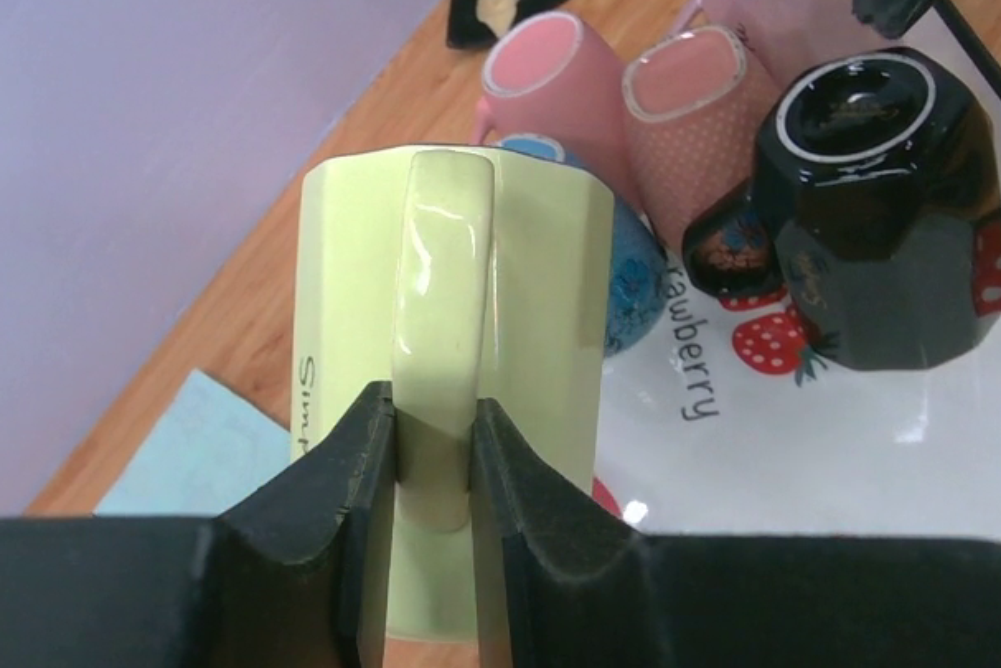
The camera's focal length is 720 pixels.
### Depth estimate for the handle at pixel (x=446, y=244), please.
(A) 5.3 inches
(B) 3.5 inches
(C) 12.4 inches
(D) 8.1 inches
A

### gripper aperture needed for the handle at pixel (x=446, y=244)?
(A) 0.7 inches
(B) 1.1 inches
A

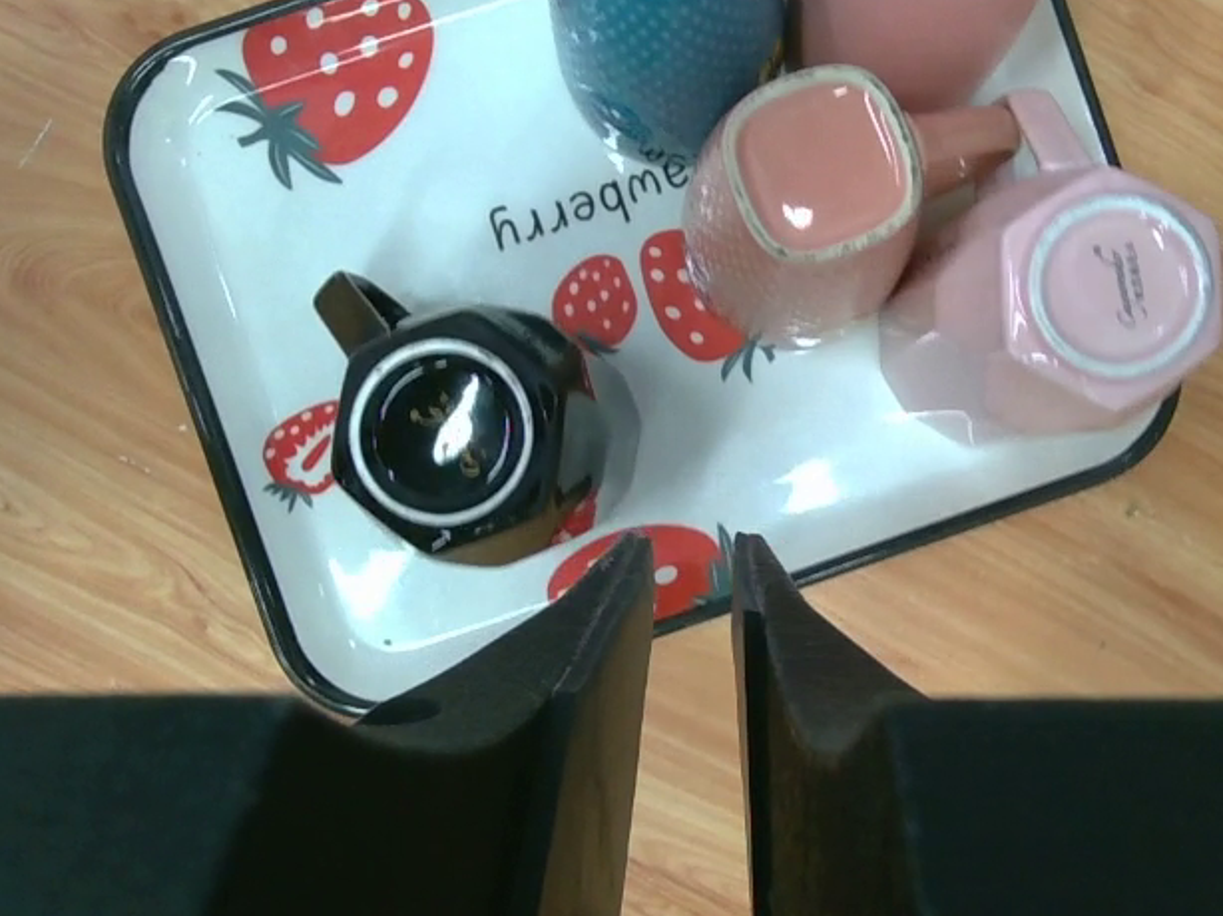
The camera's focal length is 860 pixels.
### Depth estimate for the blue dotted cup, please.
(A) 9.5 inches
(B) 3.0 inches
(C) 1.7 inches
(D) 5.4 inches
A

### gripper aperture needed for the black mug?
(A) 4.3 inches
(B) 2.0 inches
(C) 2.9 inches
C

